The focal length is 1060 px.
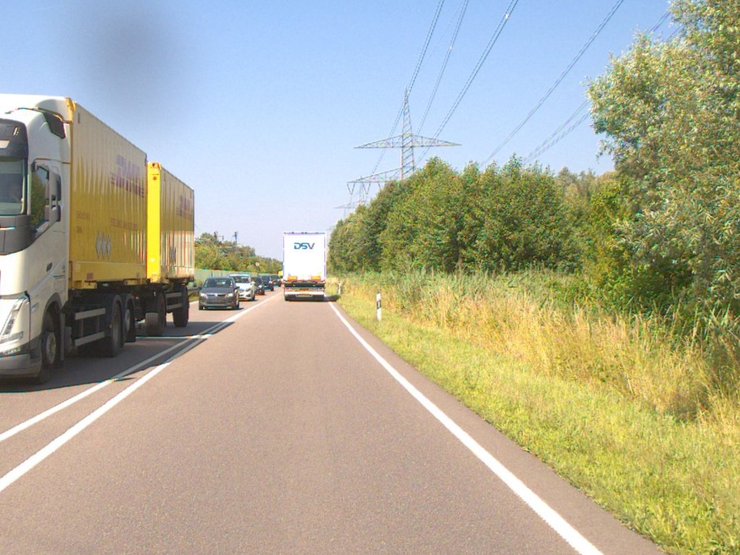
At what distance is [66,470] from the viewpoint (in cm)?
816

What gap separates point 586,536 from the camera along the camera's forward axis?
6362 millimetres

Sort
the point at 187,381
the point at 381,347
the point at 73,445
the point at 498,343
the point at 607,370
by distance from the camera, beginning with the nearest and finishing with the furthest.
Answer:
the point at 73,445 < the point at 607,370 < the point at 187,381 < the point at 498,343 < the point at 381,347

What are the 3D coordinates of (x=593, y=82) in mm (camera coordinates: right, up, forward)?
(4168, 3485, 19986)

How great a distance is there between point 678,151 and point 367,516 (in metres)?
13.4

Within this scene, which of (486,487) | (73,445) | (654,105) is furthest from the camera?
(654,105)

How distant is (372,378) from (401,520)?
9425 millimetres

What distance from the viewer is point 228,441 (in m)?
9.81

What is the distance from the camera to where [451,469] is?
8483 millimetres

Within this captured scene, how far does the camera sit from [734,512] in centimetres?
679

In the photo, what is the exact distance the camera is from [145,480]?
7.86 meters

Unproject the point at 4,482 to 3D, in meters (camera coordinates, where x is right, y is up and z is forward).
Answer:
(-2.68, -1.43, 7.64)

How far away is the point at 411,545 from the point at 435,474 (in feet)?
7.46

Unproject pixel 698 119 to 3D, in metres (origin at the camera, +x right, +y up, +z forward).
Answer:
(5.04, 2.31, 16.52)

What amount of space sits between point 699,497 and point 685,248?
11.2 feet

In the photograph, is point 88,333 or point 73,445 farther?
point 88,333

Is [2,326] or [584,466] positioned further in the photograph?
[2,326]

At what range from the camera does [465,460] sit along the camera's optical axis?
8.87 m

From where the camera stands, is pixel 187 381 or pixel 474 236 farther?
pixel 474 236

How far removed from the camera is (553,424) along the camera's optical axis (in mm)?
10358

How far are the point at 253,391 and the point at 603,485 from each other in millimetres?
6988

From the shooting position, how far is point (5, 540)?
606 centimetres

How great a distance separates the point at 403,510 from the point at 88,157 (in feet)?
36.9
